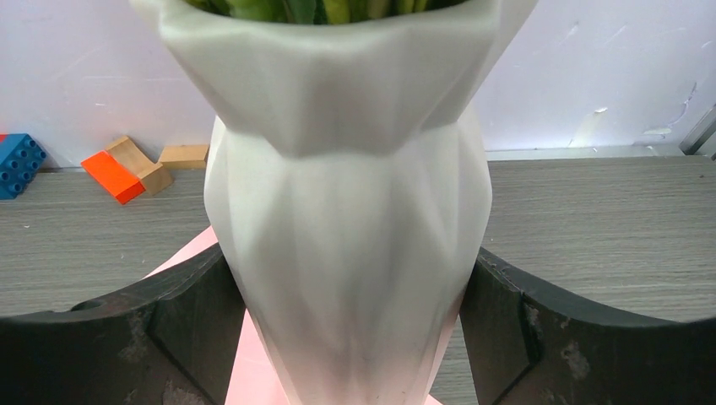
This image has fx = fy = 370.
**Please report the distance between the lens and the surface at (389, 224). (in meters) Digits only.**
0.08

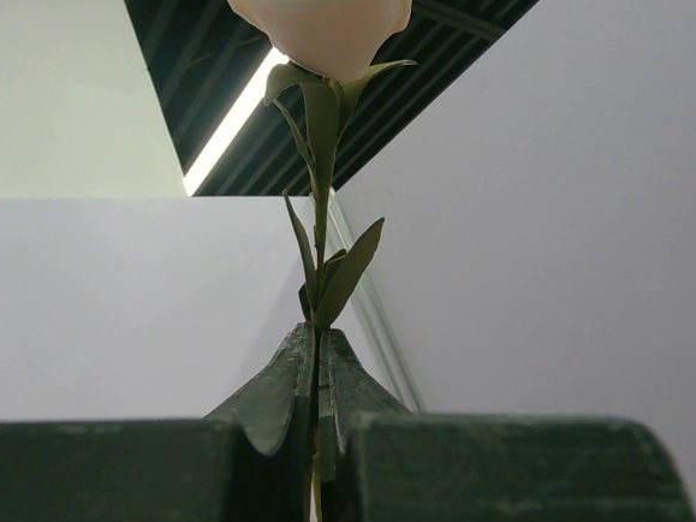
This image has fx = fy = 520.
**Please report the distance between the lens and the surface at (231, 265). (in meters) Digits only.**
0.74

